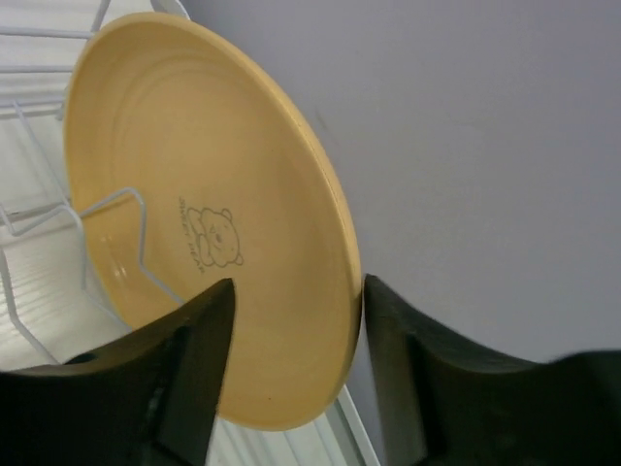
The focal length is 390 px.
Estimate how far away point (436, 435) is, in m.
0.064
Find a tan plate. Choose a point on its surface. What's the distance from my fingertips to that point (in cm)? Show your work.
Where the fingertips would meet: pixel (298, 285), depth ≈ 14.9 cm
Tan plate: pixel (223, 146), depth ≈ 16.7 cm
Ahead = object depth − fingertip depth = 16.7 − 14.9 = 1.8 cm
Right of the fingertips ≈ -3.4 cm
Down from the fingertips ≈ -5.8 cm
Straight-line distance = √(ahead² + right² + down²) = √(1.8² + (-3.4)² + (-5.8)²) = 7.0 cm
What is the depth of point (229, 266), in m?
0.195
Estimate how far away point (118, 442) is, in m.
0.064
